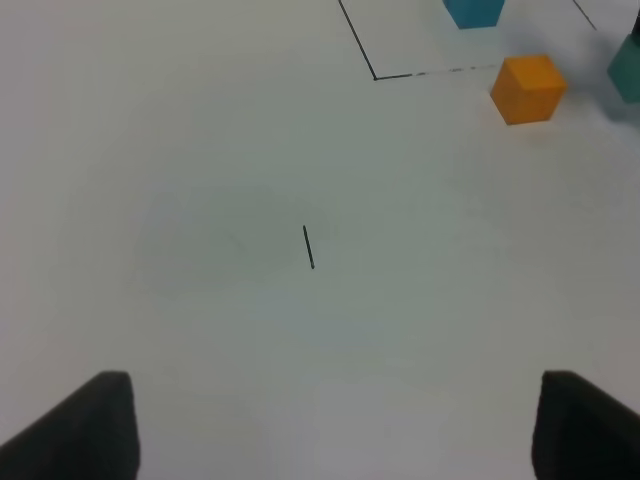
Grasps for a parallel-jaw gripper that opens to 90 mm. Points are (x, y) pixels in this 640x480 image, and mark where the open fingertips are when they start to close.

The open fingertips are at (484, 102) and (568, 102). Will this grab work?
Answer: Yes

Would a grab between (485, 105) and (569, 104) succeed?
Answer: Yes

